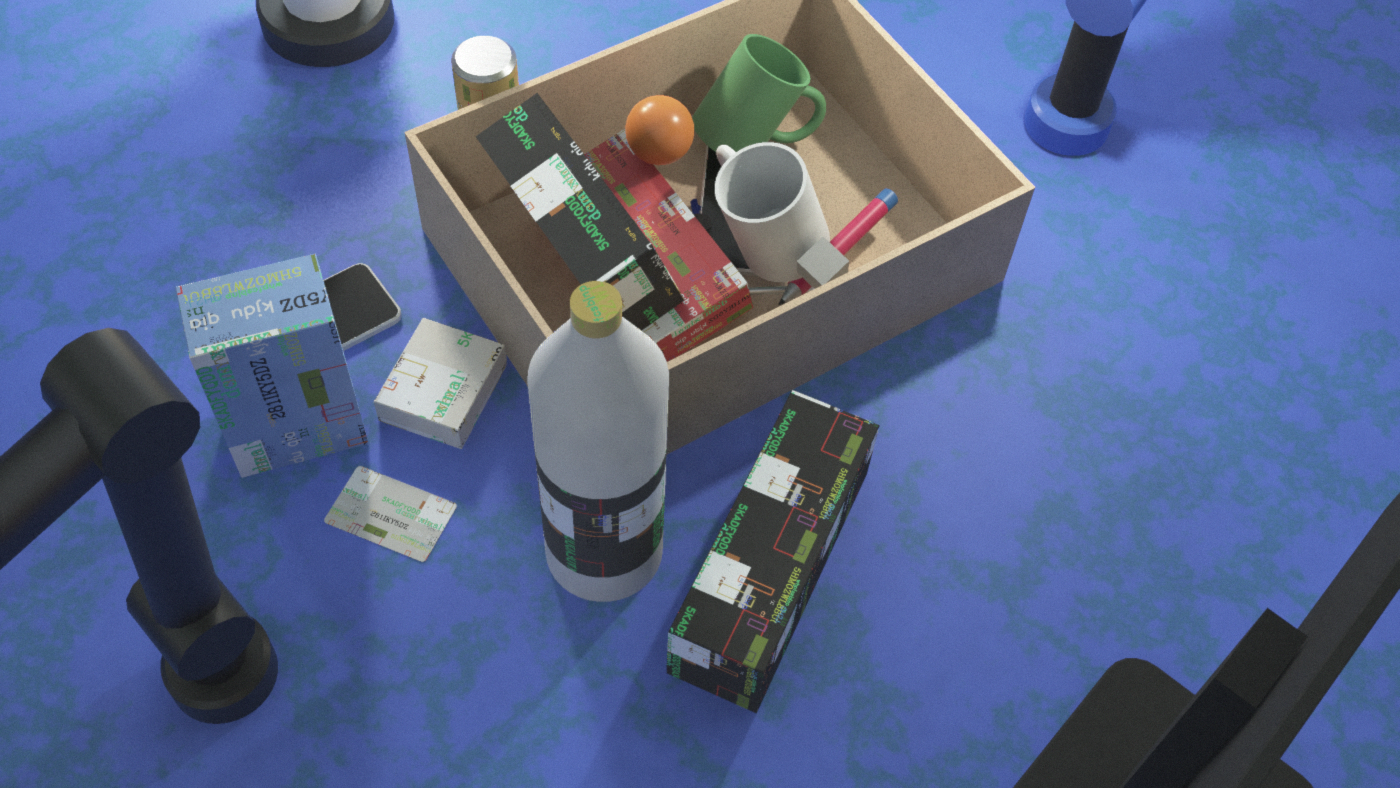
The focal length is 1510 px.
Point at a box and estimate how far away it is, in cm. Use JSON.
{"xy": [579, 210], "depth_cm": 113.3}
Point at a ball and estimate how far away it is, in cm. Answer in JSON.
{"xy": [659, 130], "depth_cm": 121.5}
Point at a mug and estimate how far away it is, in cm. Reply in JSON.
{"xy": [765, 194], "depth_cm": 123.5}
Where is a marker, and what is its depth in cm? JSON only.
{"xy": [849, 236], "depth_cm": 124.6}
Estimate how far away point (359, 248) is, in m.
1.279
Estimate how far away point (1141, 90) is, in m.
1.416
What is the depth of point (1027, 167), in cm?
135.7
